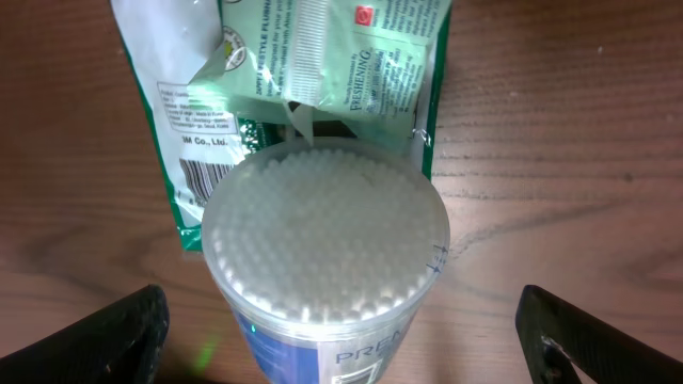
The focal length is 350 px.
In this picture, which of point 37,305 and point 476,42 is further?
point 37,305

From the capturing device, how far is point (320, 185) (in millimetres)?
116

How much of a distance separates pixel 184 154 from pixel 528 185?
16.3cm

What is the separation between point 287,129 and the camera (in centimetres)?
14.6

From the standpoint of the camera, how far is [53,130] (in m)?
0.191

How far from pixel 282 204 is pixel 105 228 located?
7.19 inches

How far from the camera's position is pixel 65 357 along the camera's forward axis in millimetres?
64

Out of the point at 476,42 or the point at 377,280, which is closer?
the point at 377,280

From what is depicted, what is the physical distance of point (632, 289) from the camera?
0.591ft

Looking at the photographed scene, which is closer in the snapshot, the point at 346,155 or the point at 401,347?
the point at 346,155

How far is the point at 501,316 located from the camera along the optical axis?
0.208 metres

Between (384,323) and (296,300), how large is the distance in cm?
2.6

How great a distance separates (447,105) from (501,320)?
5.60 inches

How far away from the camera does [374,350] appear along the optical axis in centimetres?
11.0

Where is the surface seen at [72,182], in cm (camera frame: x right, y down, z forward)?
(-16.4, -0.5, 21.1)

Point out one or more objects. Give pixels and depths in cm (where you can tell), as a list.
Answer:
- printed barcode [205, 175]: 17.1 cm
- crumpled pale-green sachet [332, 53]: 11.1 cm
- clear cotton-swab tub [324, 230]

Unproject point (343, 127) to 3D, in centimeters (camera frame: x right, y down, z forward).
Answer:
(0.2, -2.4, 13.4)

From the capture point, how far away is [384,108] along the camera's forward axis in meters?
0.126
